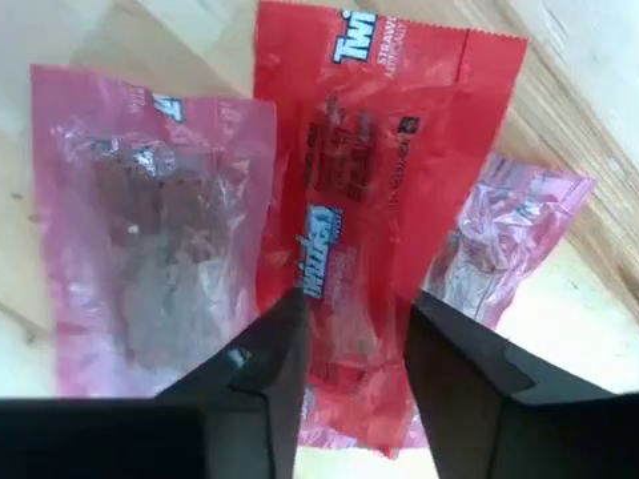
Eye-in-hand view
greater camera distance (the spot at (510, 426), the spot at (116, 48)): the spot at (116, 48)
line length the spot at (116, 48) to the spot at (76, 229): 4.4 cm
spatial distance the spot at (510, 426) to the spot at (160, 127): 8.8 cm
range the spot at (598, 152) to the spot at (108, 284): 13.3 cm
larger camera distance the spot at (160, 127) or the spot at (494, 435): the spot at (160, 127)
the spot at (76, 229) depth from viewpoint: 10.6 cm
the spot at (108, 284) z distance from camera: 11.1 cm
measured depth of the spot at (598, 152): 11.4 cm
